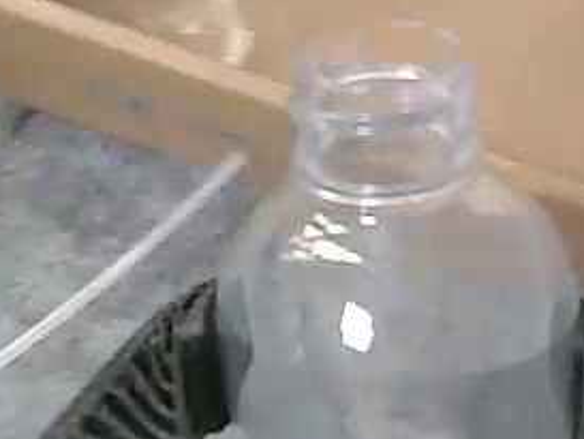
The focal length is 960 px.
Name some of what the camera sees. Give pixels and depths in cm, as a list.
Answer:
- uncapped bottle [386,142]: 11.8 cm

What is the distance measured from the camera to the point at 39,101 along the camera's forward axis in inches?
9.69

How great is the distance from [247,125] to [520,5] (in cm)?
9.6

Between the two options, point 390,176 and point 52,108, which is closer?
point 390,176

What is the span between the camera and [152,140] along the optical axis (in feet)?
0.790

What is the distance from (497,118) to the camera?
0.812ft

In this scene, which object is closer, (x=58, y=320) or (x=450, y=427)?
(x=450, y=427)

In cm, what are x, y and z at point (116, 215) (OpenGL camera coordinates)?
(-4.2, 0.1, -24.3)

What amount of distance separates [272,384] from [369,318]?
1.4 centimetres

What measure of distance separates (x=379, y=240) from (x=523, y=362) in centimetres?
2.3

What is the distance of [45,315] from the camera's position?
9.23 inches

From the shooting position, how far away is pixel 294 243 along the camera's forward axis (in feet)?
0.400

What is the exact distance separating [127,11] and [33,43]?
50 mm

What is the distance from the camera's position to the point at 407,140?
4.64 inches

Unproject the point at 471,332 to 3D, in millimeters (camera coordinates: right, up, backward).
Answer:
(22, -14, -116)

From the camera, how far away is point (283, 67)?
255 millimetres

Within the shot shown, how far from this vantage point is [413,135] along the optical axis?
0.118 metres

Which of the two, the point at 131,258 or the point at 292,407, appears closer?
the point at 292,407
